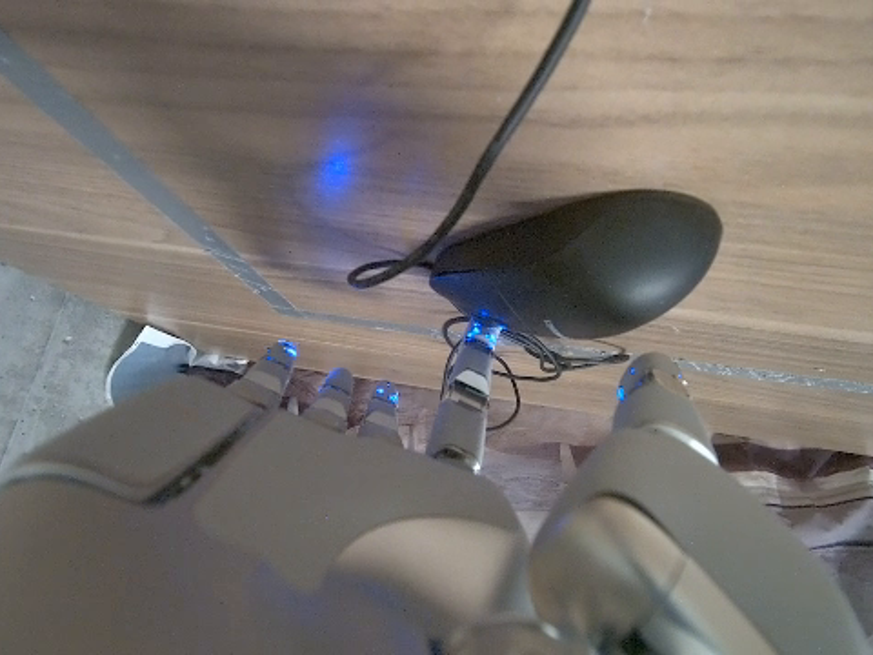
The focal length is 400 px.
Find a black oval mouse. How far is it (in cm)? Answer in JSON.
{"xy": [575, 273], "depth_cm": 13.5}
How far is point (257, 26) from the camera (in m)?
0.095
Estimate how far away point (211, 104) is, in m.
0.121
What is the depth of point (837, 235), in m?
0.127
